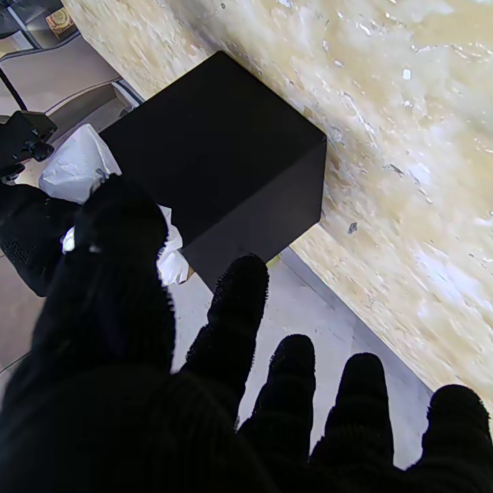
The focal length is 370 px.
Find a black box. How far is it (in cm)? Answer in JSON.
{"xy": [222, 151], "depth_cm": 30.5}
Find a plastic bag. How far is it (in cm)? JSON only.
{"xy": [82, 163], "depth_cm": 30.0}
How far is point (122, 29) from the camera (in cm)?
57.9
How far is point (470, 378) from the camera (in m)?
0.374
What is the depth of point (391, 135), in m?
0.236
